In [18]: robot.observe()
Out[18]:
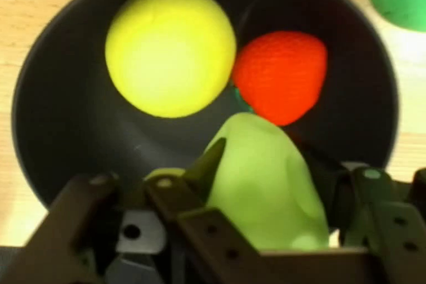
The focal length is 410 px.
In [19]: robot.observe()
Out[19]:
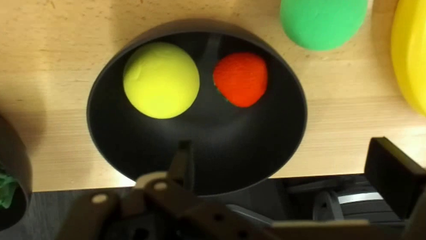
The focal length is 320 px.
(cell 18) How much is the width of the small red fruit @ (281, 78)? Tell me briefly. Somewhere near 4.4 centimetres.
